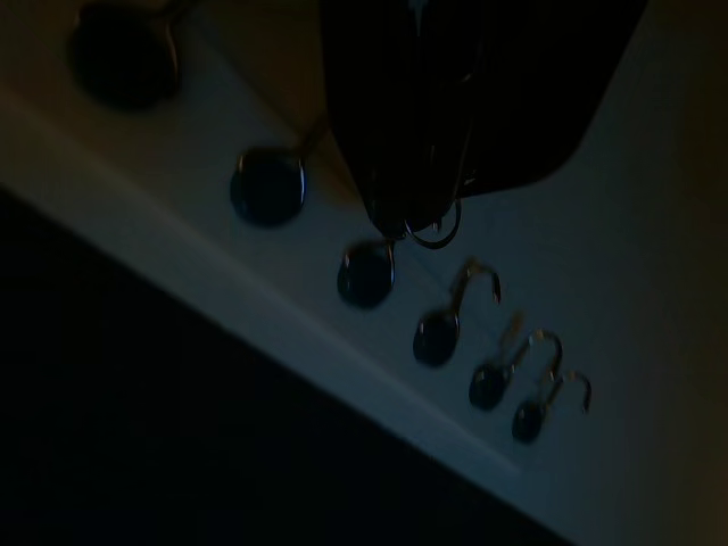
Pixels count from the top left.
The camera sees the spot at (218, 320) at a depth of 122 mm.
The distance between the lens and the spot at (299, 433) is 142 mm.
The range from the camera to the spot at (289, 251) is 129 mm.
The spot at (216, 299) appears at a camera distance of 120 mm.
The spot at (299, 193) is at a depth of 127 mm.
